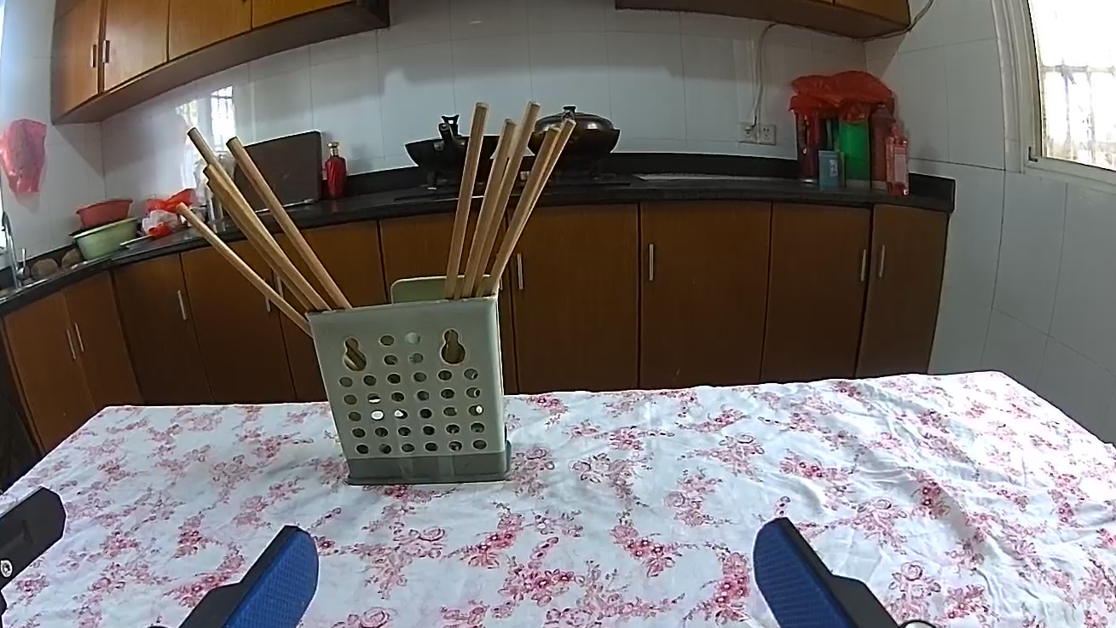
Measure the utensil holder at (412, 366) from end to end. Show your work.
Real size ~ 14.9 cm
Endpoints: (400, 281), (417, 482)
Size in pixels = sqrt((417 - 400)**2 + (482 - 281)**2) = 202 px
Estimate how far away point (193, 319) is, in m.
1.51
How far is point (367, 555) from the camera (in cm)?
30.6
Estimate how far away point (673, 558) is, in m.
0.29
